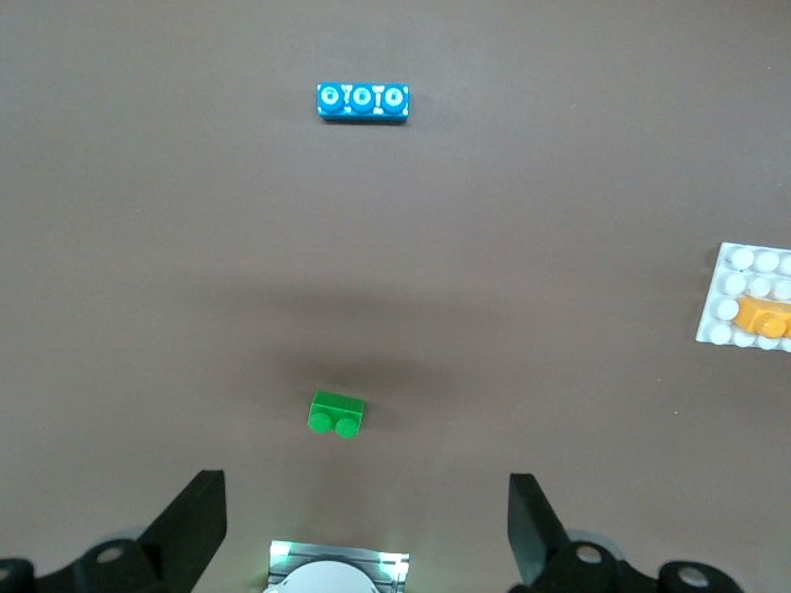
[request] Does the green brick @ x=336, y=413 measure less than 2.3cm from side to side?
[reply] Nope
